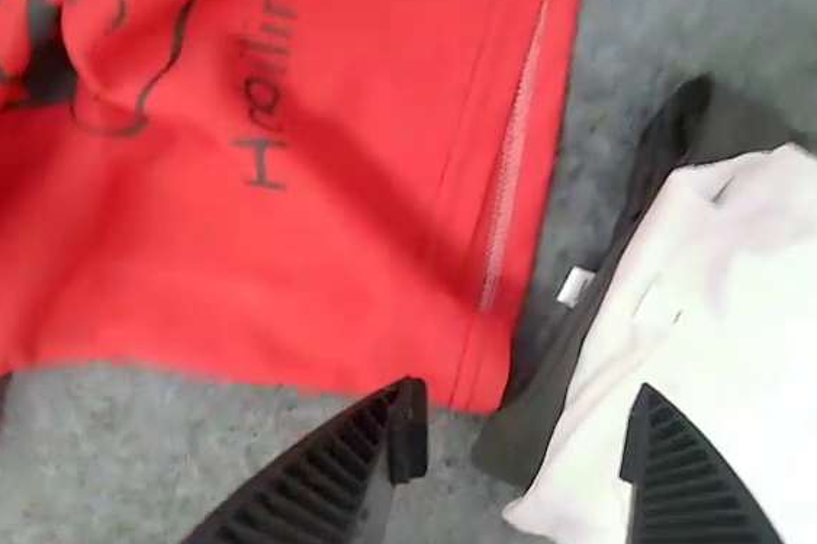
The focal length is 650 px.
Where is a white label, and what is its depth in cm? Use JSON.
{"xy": [578, 280], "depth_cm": 23.7}
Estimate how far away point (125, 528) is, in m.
0.261
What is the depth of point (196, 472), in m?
0.257
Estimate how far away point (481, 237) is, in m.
0.244
